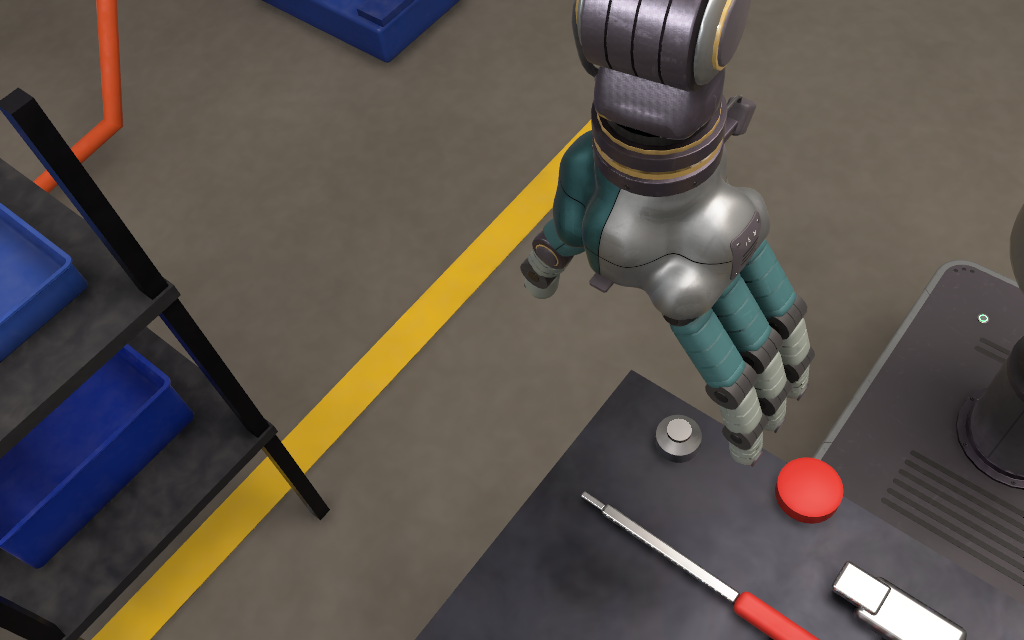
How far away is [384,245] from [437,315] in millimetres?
274

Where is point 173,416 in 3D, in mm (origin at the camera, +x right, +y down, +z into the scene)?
(-598, 171, 1637)

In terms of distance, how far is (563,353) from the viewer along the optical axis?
2.16 m

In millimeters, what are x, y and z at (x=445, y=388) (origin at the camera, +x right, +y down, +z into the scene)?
(-154, 158, 2138)

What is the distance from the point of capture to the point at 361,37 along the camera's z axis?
8.988 feet

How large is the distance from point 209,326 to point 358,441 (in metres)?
0.53

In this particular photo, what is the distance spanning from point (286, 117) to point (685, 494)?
6.579ft

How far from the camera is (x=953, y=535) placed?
5.115 ft

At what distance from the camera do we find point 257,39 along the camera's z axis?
9.486 feet

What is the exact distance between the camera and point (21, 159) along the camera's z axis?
2706mm

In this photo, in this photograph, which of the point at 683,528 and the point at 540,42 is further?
the point at 540,42

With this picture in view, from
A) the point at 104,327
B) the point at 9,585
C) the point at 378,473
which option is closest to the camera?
the point at 104,327

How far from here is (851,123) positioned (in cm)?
244.8

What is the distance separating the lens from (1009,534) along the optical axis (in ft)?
5.08

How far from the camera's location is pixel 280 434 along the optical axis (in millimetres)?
2117

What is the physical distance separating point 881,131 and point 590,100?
77.6cm

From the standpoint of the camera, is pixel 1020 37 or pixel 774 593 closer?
pixel 774 593

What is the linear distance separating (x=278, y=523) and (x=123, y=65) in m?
1.68

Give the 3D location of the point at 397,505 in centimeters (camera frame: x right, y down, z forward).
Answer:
(-24.6, 39.9, 199.2)

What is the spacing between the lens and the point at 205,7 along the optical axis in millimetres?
3007

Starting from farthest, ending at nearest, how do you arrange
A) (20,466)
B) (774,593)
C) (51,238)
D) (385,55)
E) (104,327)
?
(385,55) → (20,466) → (51,238) → (104,327) → (774,593)

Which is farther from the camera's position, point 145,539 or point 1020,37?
point 1020,37

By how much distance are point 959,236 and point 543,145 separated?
1068mm
